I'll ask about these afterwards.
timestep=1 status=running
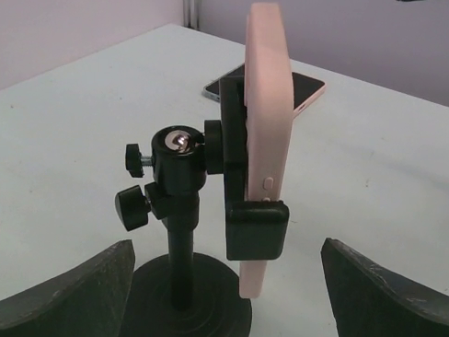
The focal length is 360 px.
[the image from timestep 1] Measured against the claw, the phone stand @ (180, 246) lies left.
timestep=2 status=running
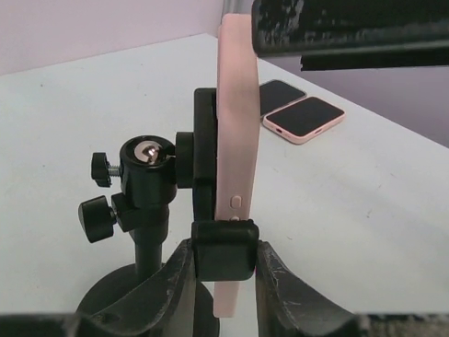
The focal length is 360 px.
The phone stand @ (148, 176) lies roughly 5.6 cm from the fingertips.
